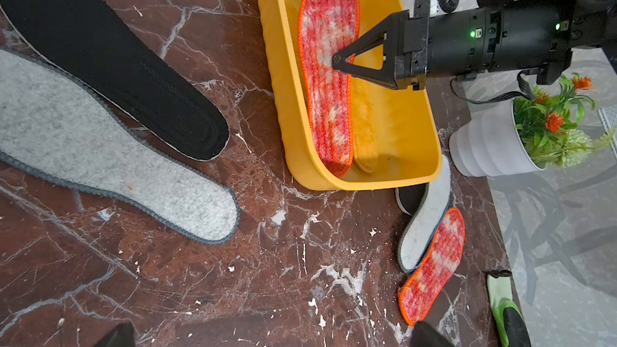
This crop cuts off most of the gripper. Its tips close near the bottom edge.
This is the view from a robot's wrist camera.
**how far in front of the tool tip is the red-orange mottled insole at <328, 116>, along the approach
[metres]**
0.280 m

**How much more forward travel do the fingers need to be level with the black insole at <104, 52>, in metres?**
0.215 m

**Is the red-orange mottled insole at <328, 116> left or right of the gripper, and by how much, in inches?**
2.7 in to the right

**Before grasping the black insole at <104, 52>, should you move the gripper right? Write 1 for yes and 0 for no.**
0

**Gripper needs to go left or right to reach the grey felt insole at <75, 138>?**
left

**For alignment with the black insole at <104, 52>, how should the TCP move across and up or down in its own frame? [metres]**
0.157 m to the left, 0.073 m up

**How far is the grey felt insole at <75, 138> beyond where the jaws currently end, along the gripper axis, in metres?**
0.156 m

